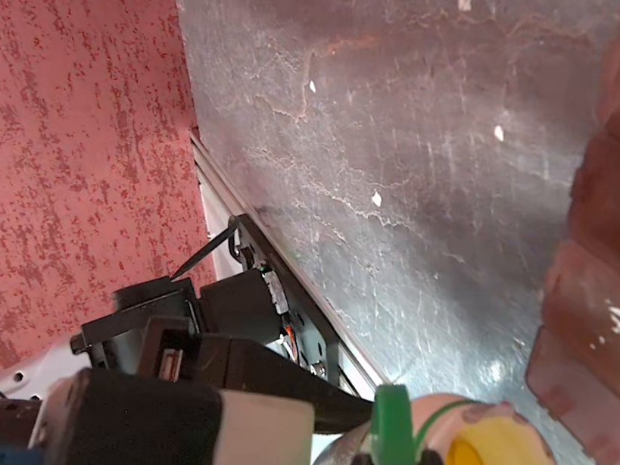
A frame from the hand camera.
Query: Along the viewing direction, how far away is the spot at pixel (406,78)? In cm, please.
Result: Approx. 20.7 centimeters
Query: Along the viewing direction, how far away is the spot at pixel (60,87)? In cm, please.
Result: Approx. 61.4 centimeters
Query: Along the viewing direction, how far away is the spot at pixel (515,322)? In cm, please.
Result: Approx. 18.7 centimeters
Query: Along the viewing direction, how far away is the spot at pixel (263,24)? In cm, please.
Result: Approx. 34.2 centimeters
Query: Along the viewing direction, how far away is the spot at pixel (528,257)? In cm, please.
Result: Approx. 16.9 centimeters
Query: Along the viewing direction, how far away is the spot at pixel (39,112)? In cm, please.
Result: Approx. 61.7 centimeters
